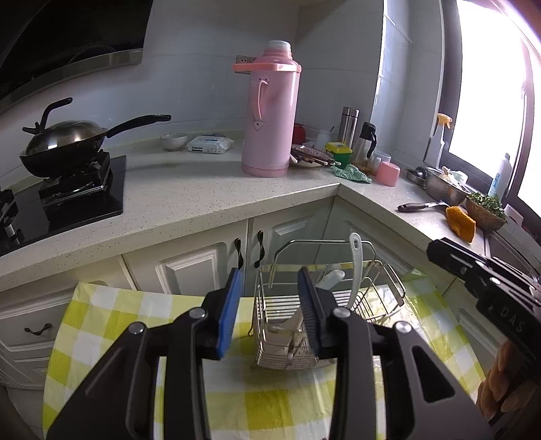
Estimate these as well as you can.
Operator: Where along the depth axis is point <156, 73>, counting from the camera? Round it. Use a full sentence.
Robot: Relative to the camera, point <156, 73> sits at a depth of 0.58 m.
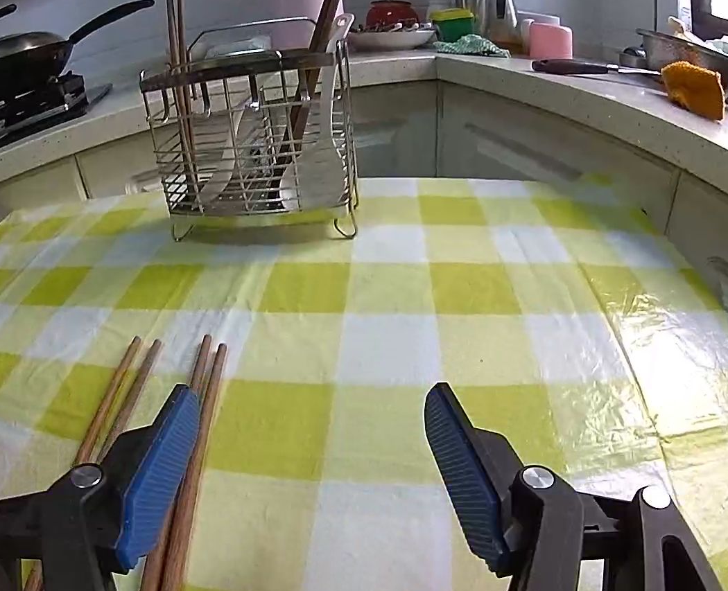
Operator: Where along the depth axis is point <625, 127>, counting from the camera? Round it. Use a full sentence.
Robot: Relative to the camera, point <625, 127> sits at a depth of 0.36 m.
